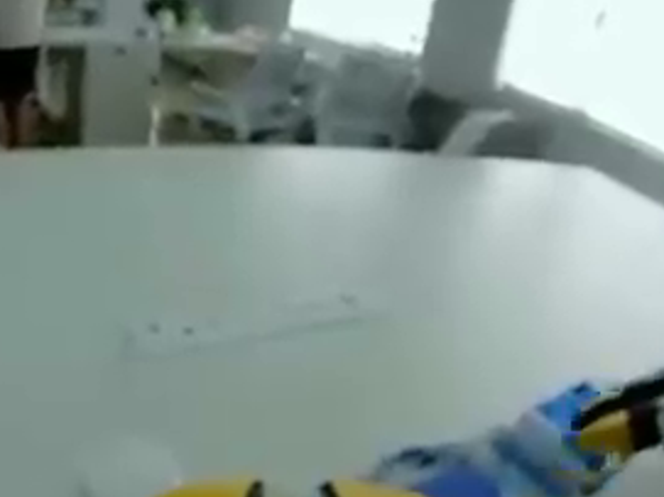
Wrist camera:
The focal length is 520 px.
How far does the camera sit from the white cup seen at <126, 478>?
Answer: 133 millimeters
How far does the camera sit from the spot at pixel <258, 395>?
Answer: 426 millimeters
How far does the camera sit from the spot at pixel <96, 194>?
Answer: 719 millimeters
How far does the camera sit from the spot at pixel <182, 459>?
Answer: 344 millimeters
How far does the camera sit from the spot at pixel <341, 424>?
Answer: 418 millimeters
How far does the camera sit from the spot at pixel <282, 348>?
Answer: 492 millimeters
